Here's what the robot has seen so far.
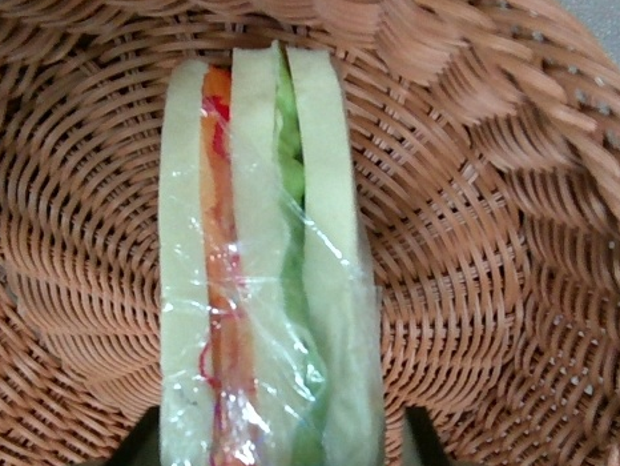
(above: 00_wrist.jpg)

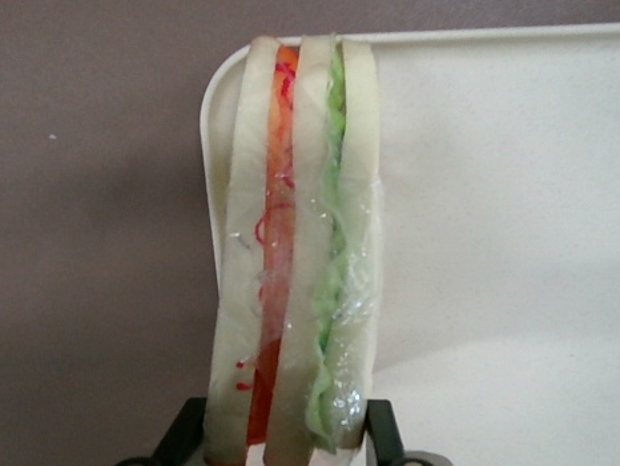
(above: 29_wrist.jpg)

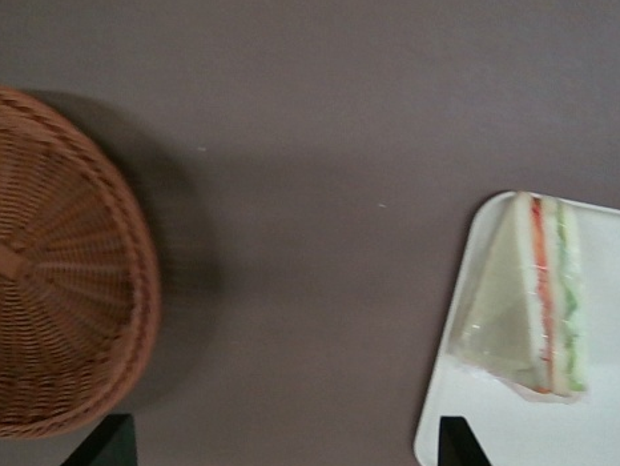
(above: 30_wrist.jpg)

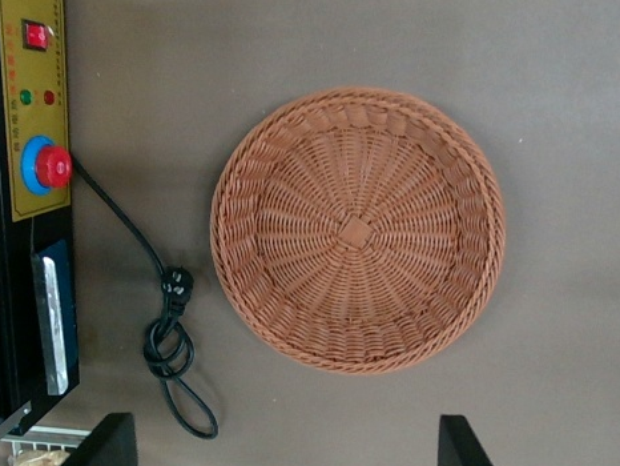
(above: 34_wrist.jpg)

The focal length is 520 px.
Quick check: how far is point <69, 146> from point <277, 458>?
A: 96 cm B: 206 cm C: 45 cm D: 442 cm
C: 45 cm
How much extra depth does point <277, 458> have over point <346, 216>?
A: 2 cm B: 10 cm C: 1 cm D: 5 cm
B: 10 cm
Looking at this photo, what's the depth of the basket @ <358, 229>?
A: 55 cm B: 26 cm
A: 55 cm
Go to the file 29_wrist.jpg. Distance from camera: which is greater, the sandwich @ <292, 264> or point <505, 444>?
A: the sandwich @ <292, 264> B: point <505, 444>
B: point <505, 444>
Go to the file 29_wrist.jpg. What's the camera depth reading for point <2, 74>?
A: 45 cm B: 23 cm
B: 23 cm
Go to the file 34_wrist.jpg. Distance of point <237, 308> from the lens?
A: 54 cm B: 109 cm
A: 54 cm
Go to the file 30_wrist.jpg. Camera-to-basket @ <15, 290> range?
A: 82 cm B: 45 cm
B: 45 cm
